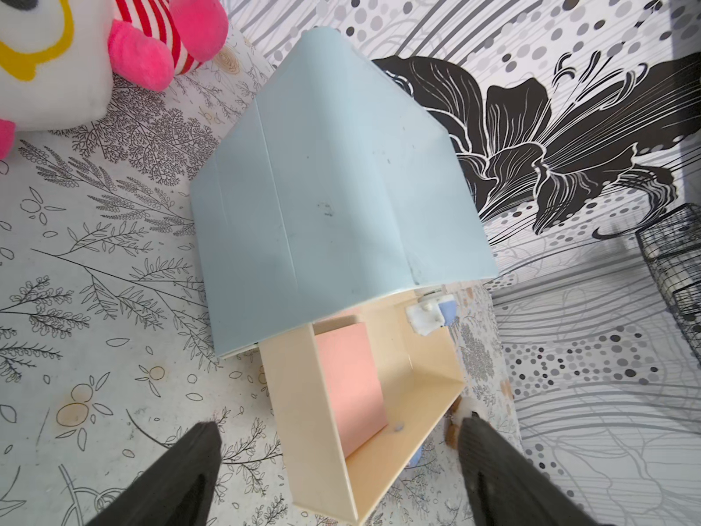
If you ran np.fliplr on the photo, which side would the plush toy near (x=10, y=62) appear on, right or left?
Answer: Right
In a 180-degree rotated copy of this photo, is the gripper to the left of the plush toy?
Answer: Yes
